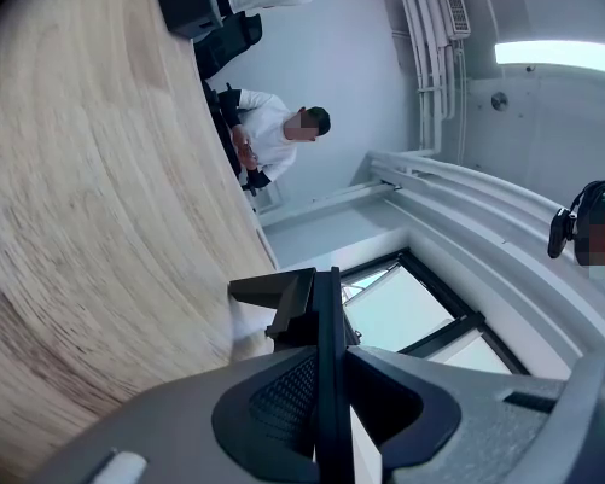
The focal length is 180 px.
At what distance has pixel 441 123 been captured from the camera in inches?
63.14

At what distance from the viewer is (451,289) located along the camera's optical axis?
3.518ft

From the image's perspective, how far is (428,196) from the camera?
4.315 feet

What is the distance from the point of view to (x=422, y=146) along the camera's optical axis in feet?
6.311

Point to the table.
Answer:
(59,196)

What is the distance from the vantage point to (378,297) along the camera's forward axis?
151.4 centimetres

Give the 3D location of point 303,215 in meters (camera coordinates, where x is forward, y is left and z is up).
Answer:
(2.208, -0.011, 0.322)

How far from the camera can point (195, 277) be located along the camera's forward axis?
0.133 m

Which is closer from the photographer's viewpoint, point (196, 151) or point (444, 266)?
point (196, 151)

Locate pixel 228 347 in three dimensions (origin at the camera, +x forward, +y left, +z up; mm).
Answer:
(134, 63, -84)

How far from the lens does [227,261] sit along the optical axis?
0.203 m

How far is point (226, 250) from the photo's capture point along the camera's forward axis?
0.209 m

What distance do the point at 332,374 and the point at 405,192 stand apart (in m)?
2.117

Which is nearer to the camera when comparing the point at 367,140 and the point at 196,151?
the point at 196,151

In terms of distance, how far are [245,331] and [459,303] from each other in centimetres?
142.6

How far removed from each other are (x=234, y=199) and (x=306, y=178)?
2.043 m

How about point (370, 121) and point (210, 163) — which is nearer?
point (210, 163)

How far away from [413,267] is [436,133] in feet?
5.526
